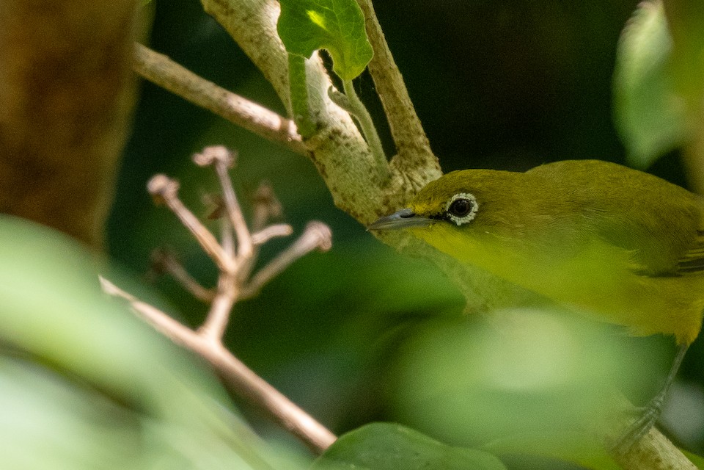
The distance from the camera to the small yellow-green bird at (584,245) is 317 mm.
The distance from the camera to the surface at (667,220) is 336 mm.
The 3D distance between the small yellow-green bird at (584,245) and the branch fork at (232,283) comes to 87 mm.
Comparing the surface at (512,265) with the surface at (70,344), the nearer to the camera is the surface at (70,344).
